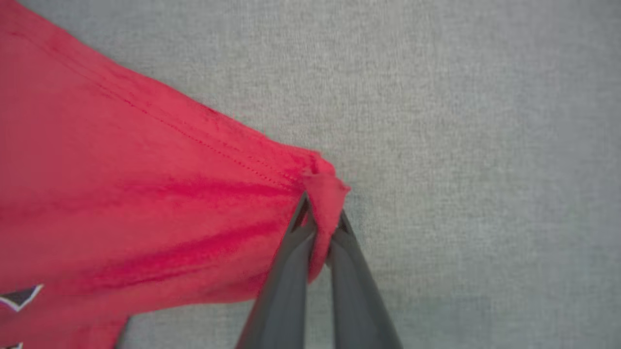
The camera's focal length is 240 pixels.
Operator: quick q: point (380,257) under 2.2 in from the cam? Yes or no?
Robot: no
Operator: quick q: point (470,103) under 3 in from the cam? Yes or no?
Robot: no
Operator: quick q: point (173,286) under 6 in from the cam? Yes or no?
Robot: yes
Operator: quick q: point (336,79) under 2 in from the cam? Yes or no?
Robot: no
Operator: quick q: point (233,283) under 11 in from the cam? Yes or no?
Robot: yes
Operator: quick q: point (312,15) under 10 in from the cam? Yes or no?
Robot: yes
